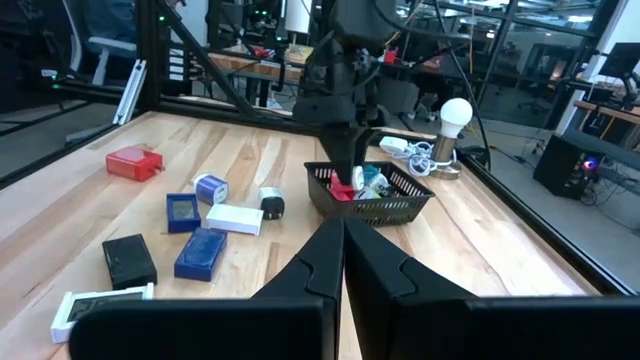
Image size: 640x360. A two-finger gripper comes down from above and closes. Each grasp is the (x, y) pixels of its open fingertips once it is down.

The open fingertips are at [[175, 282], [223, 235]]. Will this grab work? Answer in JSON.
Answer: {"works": true}

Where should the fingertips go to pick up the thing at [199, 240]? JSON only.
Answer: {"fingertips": [[174, 253], [230, 261]]}

